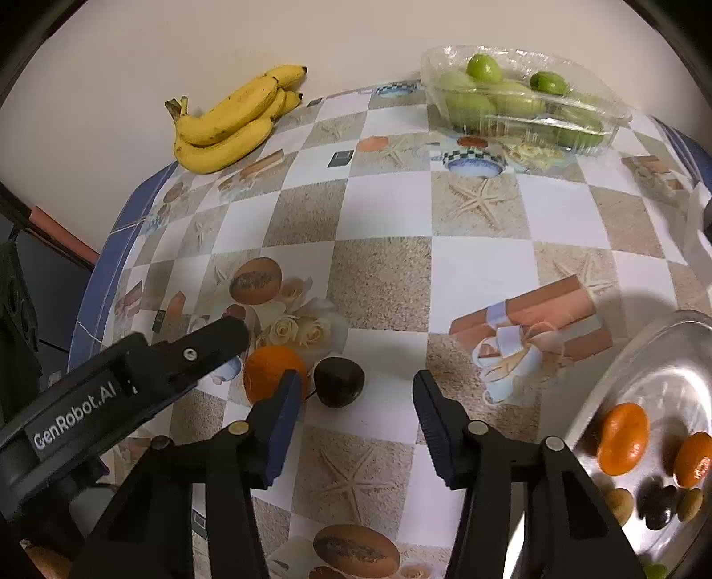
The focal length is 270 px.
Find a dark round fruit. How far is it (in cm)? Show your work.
Pixel: (339, 378)
Edge pixels: (314, 382), (364, 382)
Size in pixels = 364 - 314 = 50 px
Actual size ≈ 2.6 cm
Distance from the camera = focal length · actual size / size in pixels = 270 · 2.6 / 50 = 14.0 cm
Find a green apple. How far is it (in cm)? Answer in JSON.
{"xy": [525, 105], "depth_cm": 13.5}
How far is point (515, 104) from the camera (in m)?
0.14
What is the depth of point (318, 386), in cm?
14.0
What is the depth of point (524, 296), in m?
0.13
